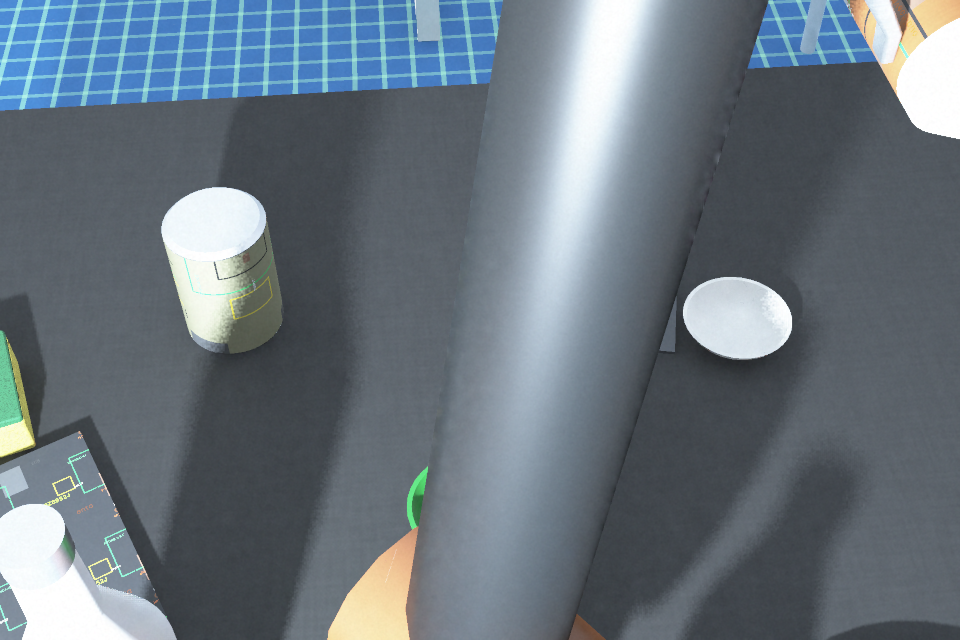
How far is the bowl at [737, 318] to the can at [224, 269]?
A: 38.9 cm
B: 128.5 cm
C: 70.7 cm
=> A: 38.9 cm
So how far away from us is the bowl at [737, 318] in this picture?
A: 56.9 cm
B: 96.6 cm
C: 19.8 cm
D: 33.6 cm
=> B: 96.6 cm
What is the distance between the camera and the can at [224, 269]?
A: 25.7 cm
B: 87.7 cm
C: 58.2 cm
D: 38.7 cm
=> B: 87.7 cm
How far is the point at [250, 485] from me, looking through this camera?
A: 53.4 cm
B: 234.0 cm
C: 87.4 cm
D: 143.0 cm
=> C: 87.4 cm
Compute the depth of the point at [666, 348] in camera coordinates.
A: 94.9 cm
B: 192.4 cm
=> A: 94.9 cm
